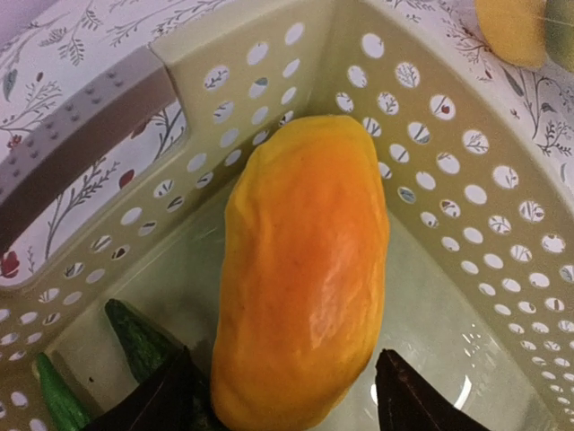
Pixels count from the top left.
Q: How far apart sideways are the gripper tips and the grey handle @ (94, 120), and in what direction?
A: Left 43 millimetres
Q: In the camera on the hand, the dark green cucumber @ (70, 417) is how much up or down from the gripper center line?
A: Down 26 millimetres
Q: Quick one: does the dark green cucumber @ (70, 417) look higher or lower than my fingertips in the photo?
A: Lower
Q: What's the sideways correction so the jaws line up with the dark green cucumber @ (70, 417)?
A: Left 88 millimetres
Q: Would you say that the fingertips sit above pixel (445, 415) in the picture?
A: Yes
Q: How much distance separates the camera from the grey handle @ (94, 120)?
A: About 57 millimetres
